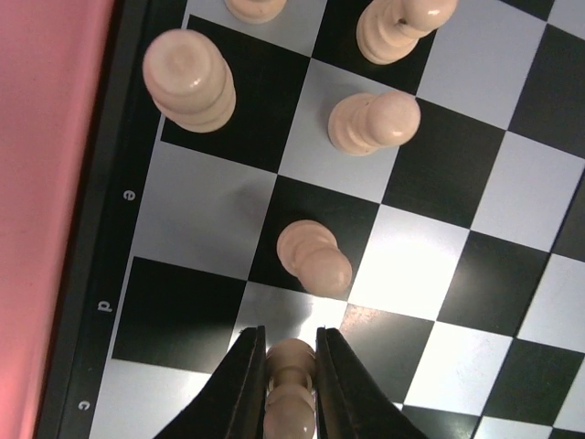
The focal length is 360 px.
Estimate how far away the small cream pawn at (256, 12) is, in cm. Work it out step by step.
Real size ≈ 1.2 cm
Endpoints: (231, 12), (280, 12)
Size in the image = 280 - 231 = 49 px
Depth = focal length · real size / size in the image = 360 · 1.2 / 49 = 8.8 cm
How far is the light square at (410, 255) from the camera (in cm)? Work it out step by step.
Real size ≈ 3.1 cm
Endpoints: (392, 312), (424, 216)
Size in the image = √((424 - 392)² + (312 - 216)²) = 101 px
Depth = focal length · real size / size in the image = 360 · 3.1 / 101 = 11.0 cm
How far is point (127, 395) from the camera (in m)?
0.104
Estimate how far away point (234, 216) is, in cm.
9.8
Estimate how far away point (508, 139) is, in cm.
10.7
